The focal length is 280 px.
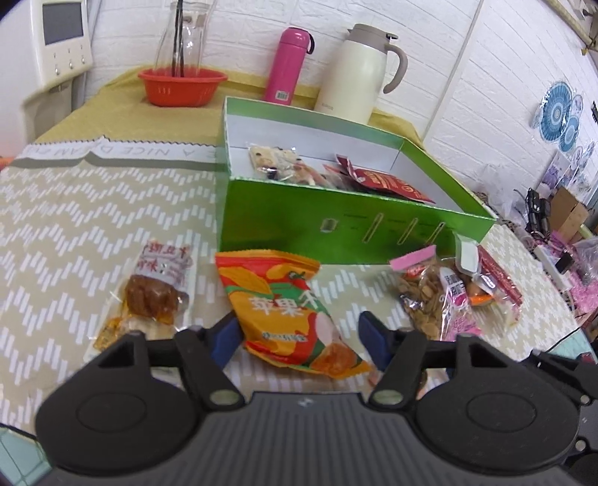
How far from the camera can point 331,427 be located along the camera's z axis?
5.0 centimetres

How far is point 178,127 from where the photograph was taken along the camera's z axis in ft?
1.15

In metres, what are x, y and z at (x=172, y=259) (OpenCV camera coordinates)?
(-0.077, 0.006, 0.146)

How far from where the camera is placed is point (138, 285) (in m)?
0.13

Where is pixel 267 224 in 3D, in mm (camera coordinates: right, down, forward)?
(-26, -16, 178)

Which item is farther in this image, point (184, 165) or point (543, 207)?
point (543, 207)

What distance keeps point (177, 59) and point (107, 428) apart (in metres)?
0.56

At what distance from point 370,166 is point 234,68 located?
410 mm

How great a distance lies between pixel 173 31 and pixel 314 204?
465mm

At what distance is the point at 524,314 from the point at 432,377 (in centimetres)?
21.2

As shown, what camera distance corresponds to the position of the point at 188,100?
1.367 feet

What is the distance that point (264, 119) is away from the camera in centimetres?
32.0

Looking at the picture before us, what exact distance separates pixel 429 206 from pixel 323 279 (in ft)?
0.34

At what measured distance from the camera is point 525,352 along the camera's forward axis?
0.21 m

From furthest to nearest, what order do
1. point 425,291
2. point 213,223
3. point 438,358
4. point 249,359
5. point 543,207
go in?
point 543,207, point 213,223, point 425,291, point 249,359, point 438,358

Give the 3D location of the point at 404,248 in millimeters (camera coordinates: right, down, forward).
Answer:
(85, 0, 237)

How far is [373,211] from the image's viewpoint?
0.640 ft

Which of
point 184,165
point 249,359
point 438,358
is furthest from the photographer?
point 184,165

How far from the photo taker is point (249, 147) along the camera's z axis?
13.06 inches

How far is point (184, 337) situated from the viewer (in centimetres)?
8.6

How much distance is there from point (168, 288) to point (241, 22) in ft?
2.02

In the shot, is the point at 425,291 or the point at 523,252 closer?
the point at 425,291

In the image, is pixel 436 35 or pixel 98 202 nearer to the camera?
pixel 98 202
